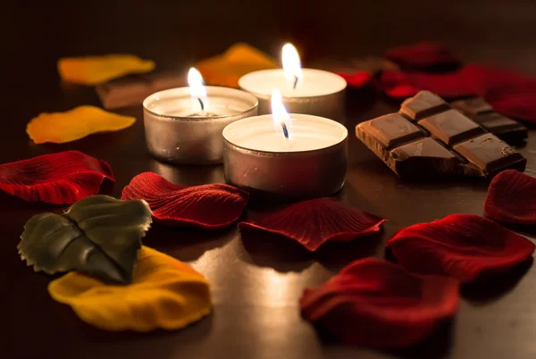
quick check: the dark red petal at (381,304) or the tealight candle at (286,154) closer to cam? Return JSON. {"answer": "dark red petal"}
closer to camera: the milk chocolate piece at (438,143) or the yellow petal at (139,298)? Return JSON. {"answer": "yellow petal"}
Please, the length of the milk chocolate piece at (438,143) in inches? A rough figure will do. Return JSON. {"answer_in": 2}
